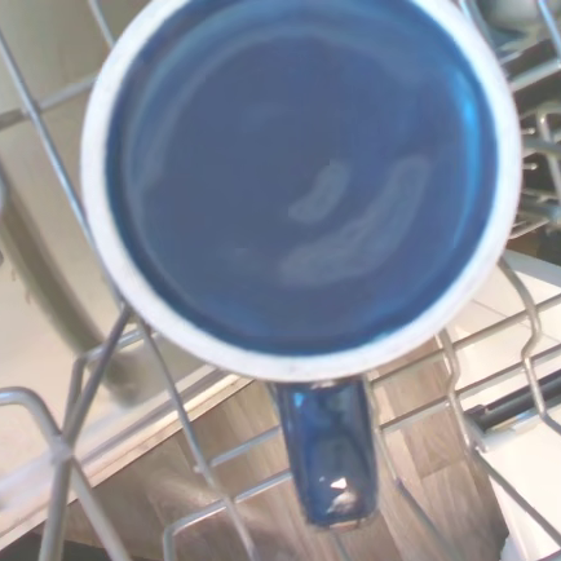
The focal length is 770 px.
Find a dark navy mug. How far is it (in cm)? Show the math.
Position in the image: (301, 164)
Endpoints: (104, 263), (494, 263)
Apparent size = 494 - 104 = 390 px
Real size ~ 7.4 cm
Depth = focal length * real size / apparent size = 770 * 7.4 / 390 = 14.6 cm
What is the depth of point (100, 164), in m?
0.150
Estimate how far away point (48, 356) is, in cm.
51.9
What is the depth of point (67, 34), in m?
0.516
